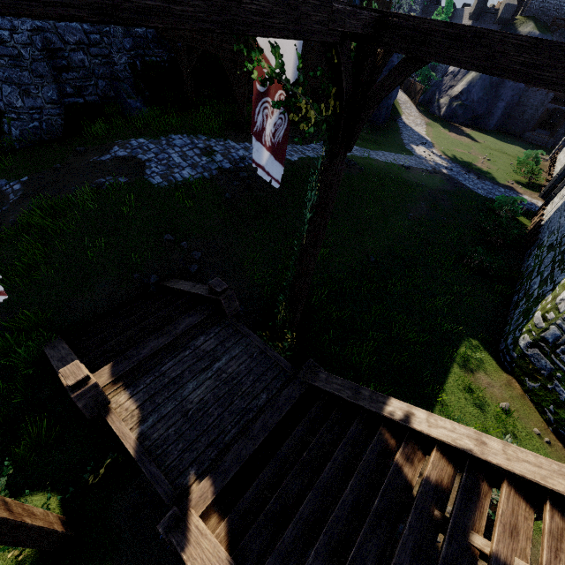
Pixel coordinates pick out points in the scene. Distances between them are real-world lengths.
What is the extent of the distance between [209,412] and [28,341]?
192 inches

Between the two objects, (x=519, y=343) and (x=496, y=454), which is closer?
(x=496, y=454)

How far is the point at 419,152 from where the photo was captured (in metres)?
25.8

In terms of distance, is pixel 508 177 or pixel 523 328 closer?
pixel 523 328

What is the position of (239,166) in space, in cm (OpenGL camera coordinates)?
(-174, 471, -1145)

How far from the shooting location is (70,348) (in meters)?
6.41

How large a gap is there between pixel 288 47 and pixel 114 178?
8.65 metres

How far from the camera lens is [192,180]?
34.0ft

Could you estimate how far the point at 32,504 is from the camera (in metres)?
4.68

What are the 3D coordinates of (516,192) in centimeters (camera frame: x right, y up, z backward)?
(1823, 697, -2197)

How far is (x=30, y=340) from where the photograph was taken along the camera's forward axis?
623cm

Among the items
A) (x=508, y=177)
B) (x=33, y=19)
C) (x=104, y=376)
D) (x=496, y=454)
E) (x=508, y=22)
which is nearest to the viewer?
(x=496, y=454)

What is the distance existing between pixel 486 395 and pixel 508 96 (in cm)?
4208

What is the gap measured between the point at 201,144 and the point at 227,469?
37.9 feet

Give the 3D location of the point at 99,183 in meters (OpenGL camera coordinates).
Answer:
(-6.03, 3.27, -9.30)

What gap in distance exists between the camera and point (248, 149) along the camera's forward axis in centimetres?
1238

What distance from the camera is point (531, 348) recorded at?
8992 millimetres

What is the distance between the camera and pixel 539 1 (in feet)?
106

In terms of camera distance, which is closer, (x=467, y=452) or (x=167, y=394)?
(x=467, y=452)

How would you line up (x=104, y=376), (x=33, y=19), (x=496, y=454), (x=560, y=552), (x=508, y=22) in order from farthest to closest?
(x=508, y=22), (x=33, y=19), (x=104, y=376), (x=496, y=454), (x=560, y=552)

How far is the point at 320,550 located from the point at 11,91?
1642 centimetres

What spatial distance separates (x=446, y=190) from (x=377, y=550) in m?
21.6

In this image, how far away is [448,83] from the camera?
37.1 m
